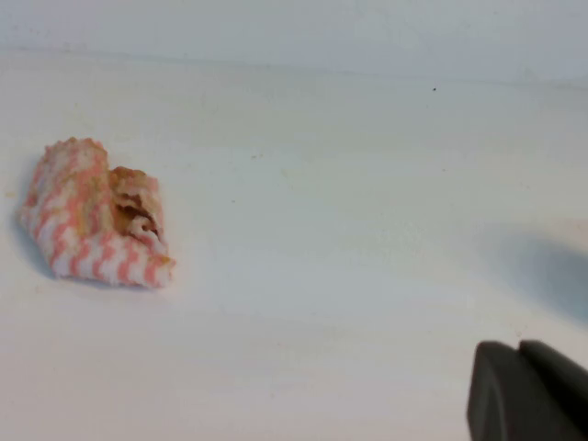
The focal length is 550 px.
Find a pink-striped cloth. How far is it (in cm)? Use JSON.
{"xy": [93, 221], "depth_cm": 32.9}
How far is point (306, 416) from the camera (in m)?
0.27
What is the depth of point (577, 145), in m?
0.50
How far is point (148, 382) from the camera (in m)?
0.27
